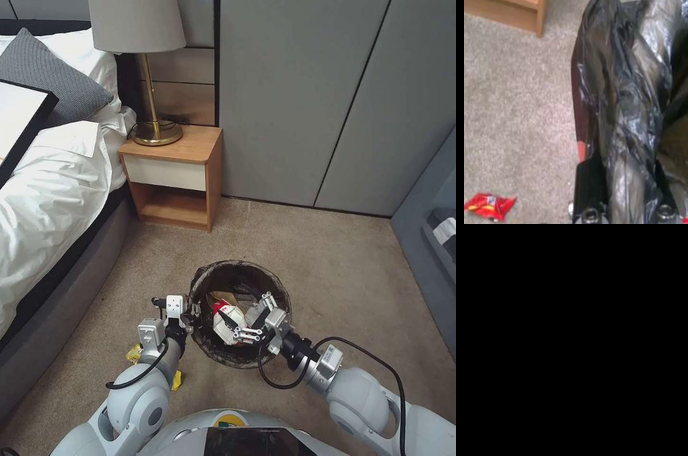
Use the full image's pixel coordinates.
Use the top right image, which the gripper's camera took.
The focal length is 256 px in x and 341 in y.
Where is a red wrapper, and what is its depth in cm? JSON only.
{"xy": [490, 205], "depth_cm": 43.0}
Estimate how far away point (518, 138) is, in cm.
51.8
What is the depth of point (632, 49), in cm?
12.1
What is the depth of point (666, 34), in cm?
12.2
